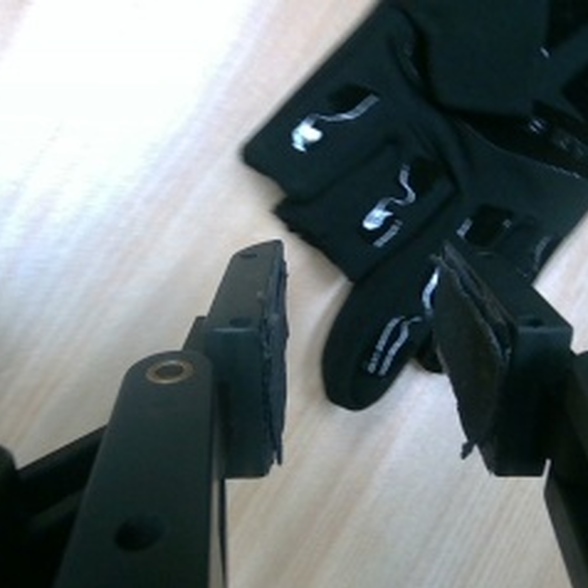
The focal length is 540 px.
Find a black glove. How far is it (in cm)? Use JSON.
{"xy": [450, 137], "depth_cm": 16.4}
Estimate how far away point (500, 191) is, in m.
0.16
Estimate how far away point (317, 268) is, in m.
0.17
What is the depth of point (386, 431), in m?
0.16
